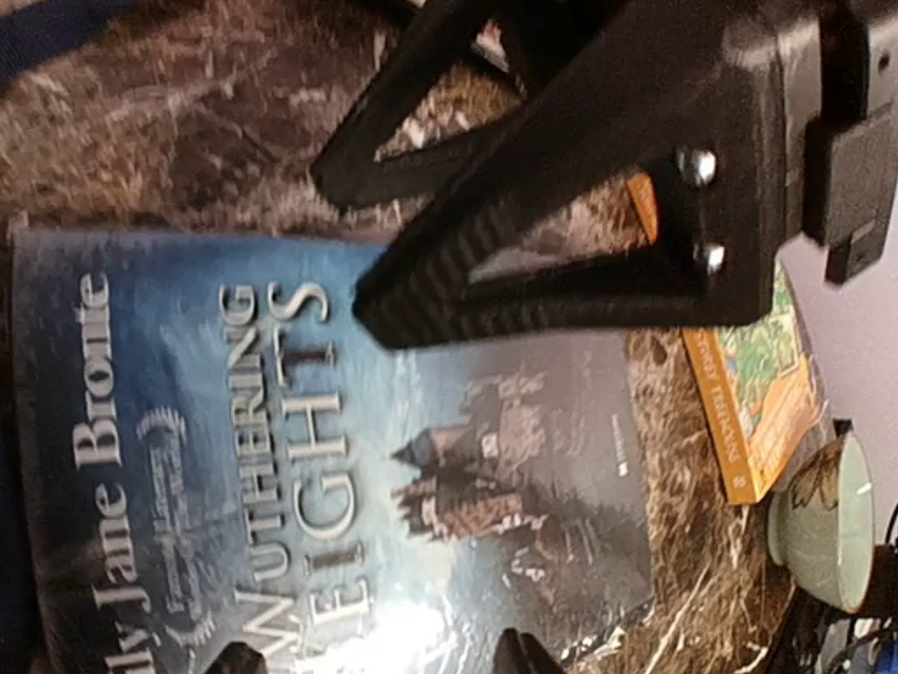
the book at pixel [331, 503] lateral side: Left.
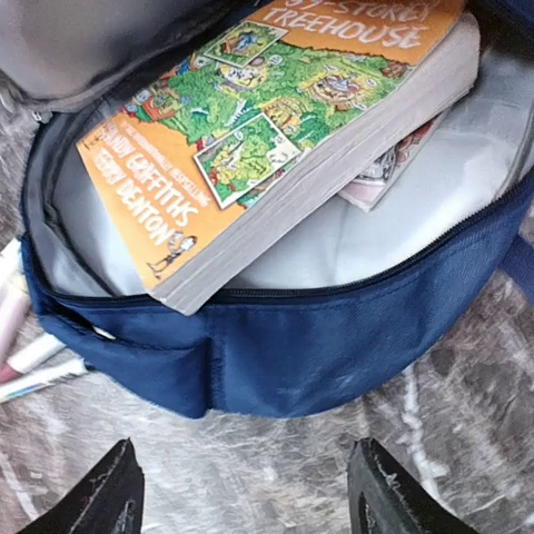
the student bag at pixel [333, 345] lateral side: Right.
